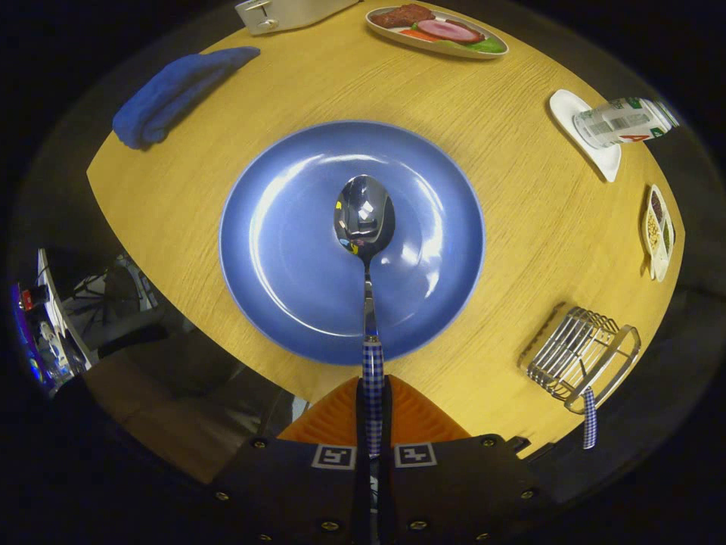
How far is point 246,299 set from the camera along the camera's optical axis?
18.3 centimetres

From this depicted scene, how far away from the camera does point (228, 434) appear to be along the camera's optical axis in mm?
220

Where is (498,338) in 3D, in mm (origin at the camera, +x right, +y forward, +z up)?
(133, 210, -74)

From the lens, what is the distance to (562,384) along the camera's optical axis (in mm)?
155

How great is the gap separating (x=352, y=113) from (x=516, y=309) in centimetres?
26.2

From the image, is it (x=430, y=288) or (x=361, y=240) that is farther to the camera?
(x=430, y=288)

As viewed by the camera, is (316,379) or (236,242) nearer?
(236,242)

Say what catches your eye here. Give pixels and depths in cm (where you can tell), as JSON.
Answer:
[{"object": "wire cutlery holder", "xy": [577, 352]}, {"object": "white dish", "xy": [606, 160]}, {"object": "spoon", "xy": [365, 228], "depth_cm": 15.8}, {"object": "checkered handle", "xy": [591, 418]}, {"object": "metal appliance", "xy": [280, 10]}, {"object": "small divided dish", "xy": [658, 231]}]

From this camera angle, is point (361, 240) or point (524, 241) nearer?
point (361, 240)

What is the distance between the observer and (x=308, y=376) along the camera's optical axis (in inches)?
8.65

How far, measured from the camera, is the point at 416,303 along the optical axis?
0.195 meters

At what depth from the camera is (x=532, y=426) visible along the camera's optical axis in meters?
0.236

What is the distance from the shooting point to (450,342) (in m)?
0.211

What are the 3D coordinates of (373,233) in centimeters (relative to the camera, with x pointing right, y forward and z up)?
(0.7, 16.0, 2.9)

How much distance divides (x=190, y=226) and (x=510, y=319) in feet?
1.076

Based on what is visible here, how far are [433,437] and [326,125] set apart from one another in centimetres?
22.4

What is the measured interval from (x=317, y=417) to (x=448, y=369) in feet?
0.552

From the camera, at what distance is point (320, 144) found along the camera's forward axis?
6.67 inches
